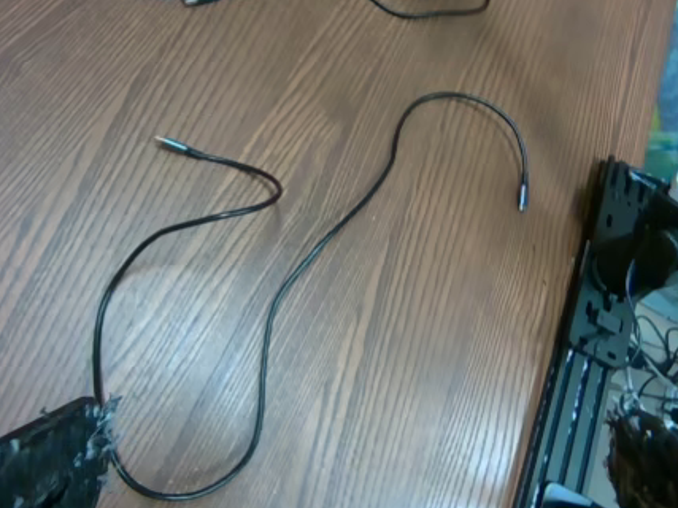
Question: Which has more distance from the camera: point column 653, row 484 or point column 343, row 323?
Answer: point column 343, row 323

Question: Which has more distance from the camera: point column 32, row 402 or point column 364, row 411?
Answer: point column 364, row 411

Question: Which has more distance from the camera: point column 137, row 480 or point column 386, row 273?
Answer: point column 386, row 273

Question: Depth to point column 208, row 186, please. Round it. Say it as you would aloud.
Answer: forty-eight centimetres

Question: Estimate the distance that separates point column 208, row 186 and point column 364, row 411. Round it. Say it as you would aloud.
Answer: twenty-five centimetres

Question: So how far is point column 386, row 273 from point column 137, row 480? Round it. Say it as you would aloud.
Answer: twenty-seven centimetres

